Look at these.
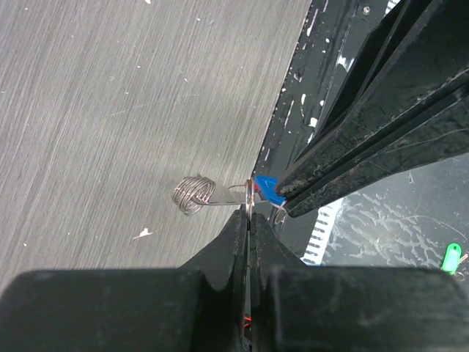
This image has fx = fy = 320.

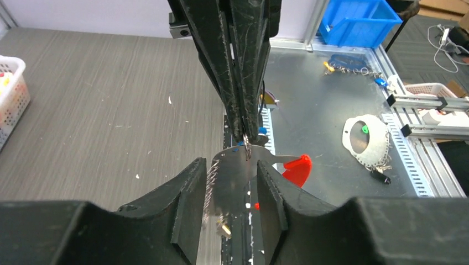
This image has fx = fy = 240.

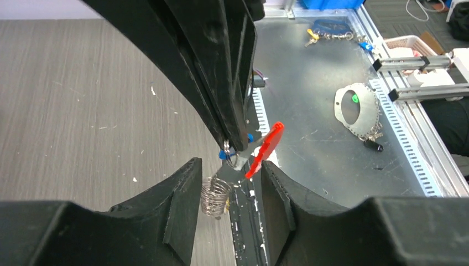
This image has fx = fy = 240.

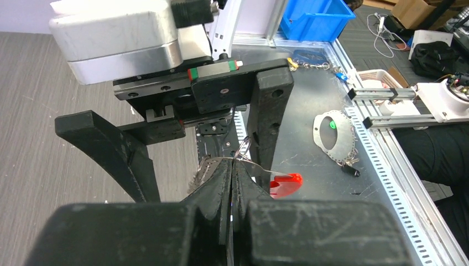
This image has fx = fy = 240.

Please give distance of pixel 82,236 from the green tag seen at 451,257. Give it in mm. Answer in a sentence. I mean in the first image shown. That's roughly 501 mm.
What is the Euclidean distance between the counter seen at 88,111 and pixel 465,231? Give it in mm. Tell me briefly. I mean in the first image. approx 548 mm
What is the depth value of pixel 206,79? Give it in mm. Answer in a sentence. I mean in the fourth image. The depth is 137 mm.
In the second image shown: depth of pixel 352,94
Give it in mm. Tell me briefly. Looks like 741 mm.
